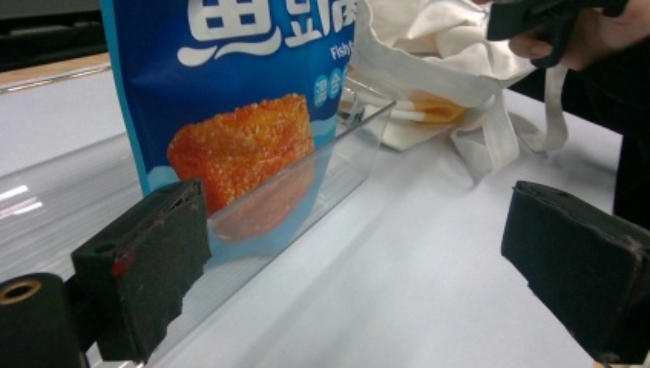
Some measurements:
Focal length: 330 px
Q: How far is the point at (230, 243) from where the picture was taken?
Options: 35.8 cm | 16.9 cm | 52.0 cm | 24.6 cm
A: 16.9 cm
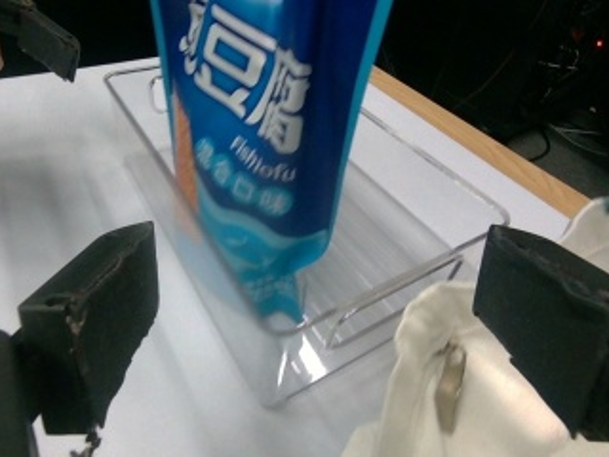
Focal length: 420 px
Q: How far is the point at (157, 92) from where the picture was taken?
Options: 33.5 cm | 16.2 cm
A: 33.5 cm
